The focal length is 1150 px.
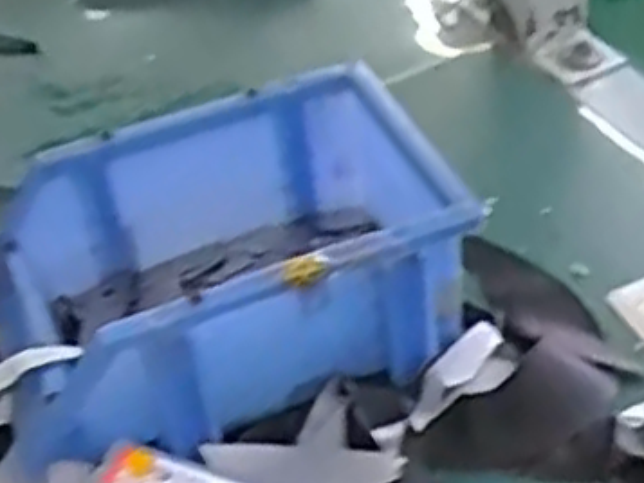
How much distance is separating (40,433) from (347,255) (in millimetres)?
124

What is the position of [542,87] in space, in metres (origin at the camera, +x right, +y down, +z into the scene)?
(0.118, -0.083, 0.617)

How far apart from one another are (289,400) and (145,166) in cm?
12.1

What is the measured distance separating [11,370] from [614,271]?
253 mm

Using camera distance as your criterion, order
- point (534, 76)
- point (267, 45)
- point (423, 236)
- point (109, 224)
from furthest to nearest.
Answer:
point (267, 45) → point (534, 76) → point (109, 224) → point (423, 236)

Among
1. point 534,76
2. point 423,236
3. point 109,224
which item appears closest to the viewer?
point 423,236

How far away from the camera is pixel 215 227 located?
52.0 cm

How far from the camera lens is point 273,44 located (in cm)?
79.9

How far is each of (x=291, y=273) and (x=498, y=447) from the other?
0.10 metres

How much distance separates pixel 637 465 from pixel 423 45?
328 millimetres

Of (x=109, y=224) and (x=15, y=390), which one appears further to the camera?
(x=109, y=224)

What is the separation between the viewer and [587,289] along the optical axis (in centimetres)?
49.3

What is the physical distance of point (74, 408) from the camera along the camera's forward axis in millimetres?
400

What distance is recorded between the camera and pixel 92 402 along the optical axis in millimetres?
400

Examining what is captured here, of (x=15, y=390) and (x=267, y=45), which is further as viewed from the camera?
(x=267, y=45)

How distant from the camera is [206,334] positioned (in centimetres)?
39.5

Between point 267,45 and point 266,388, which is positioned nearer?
point 266,388

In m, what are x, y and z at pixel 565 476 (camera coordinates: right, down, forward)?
(0.089, 0.085, 0.420)

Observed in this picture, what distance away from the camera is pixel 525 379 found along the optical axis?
425 millimetres

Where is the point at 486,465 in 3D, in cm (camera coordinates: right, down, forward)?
(6.0, 8.1, 41.9)

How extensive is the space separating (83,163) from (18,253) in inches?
1.79

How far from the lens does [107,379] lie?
39.4 centimetres

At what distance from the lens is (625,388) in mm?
433
